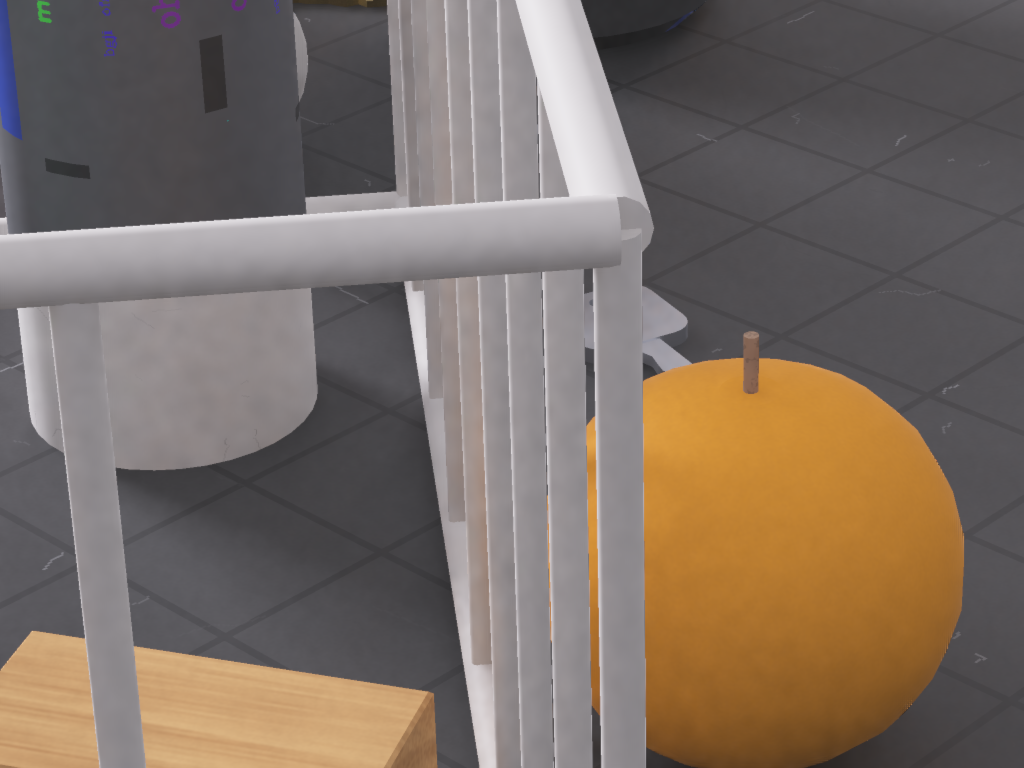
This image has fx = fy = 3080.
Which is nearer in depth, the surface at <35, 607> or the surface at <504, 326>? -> The surface at <504, 326>
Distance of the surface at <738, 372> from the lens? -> 50.9cm
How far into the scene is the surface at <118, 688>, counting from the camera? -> 30.2cm
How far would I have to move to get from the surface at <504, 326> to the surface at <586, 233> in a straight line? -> 17.1cm
